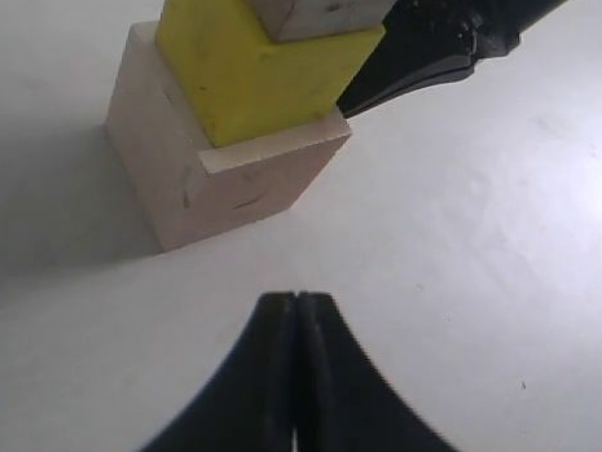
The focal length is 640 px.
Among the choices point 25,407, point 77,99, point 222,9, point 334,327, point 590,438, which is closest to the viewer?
point 334,327

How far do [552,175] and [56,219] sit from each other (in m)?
0.346

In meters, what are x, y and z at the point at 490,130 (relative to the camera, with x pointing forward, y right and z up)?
(0.468, 0.140, 0.071)

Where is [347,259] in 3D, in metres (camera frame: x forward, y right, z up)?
(0.366, 0.027, -0.019)

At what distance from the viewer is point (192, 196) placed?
273 millimetres

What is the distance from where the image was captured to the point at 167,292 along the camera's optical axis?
314 mm

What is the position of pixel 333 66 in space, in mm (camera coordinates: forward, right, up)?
(243, 13, 62)

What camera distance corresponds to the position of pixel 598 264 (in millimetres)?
448

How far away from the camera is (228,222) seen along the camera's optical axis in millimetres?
323

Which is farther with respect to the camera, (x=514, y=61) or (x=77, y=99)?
(x=514, y=61)

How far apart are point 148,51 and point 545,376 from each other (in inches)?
11.36

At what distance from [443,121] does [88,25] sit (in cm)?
24.6

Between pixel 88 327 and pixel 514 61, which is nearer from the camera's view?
pixel 88 327

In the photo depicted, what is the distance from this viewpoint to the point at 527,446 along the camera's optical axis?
0.359 metres

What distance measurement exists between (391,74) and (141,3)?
18.1cm

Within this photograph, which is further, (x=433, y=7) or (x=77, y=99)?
(x=77, y=99)

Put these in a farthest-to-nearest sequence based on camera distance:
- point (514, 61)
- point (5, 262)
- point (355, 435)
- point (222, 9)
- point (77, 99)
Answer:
1. point (514, 61)
2. point (77, 99)
3. point (5, 262)
4. point (222, 9)
5. point (355, 435)

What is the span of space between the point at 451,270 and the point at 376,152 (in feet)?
0.289

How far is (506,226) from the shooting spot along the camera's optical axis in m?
0.430

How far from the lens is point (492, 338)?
38.3cm

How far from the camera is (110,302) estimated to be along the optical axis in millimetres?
301

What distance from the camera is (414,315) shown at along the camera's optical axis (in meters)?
0.367

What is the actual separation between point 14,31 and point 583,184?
40.1 cm
